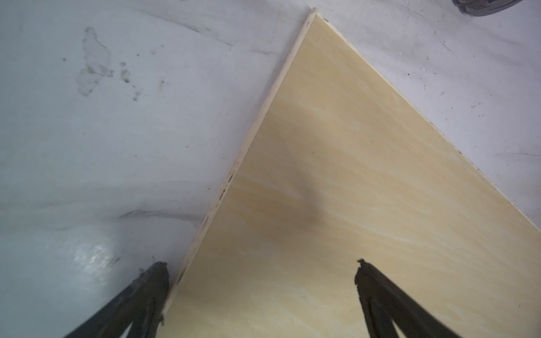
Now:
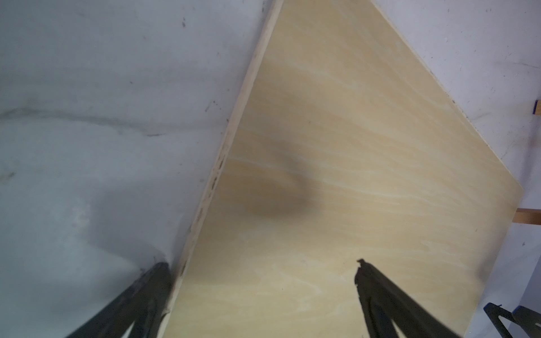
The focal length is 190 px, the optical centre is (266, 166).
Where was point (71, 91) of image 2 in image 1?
[165, 194]
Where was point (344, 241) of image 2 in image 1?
hidden
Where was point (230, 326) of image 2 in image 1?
out of view
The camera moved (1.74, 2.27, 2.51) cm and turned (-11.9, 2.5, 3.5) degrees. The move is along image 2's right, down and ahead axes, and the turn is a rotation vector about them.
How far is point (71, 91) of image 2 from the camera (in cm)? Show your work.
In image 1: (165, 194)
Lens distortion: small
Corrected for the turn = (165, 194) rotated by (11.9, -2.5, -3.5) degrees = (156, 161)
Disparity in x = 156 - 71 = 85 px
Pixels from centre = 156 - 266 = -110 px
Depth = (focal length × move right - pixels from centre × move ahead) / disparity = (190 × 1.74 - (-110) × 2.51) / 85 = (330.6 - (-276.1)) / 85 = 606.7 / 85 = 7.1 cm
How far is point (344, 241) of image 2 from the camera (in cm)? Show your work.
In image 1: hidden, so can't triangulate
Depth ≈ 14.3 cm
